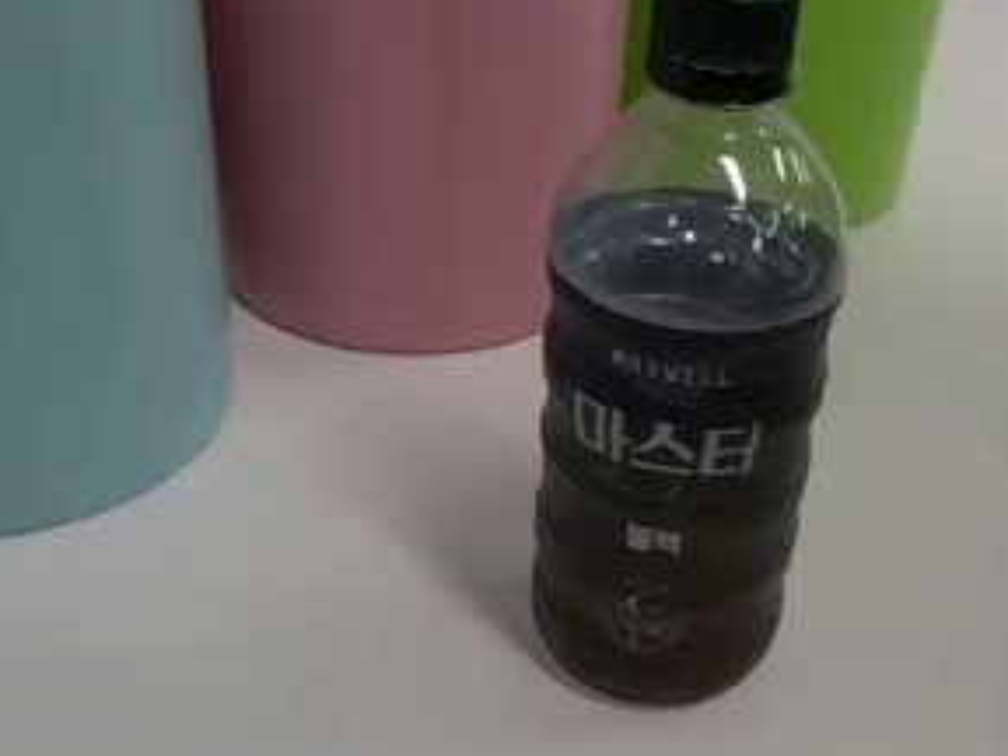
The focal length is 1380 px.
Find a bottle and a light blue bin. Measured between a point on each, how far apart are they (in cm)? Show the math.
Bottle: at (694, 288), depth ≈ 29.0 cm
Light blue bin: at (12, 250), depth ≈ 35.5 cm
Difference in the image plane ≈ 17.5 cm
Depth difference = 35.5 - 29.0 = 6.5 cm
Total distance = √(difference in the image plane² + depth difference²) = √(17.5² + 6.5²) = 18.7 cm
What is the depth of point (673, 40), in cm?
27.5
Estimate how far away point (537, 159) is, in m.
0.464
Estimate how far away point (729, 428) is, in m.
0.309
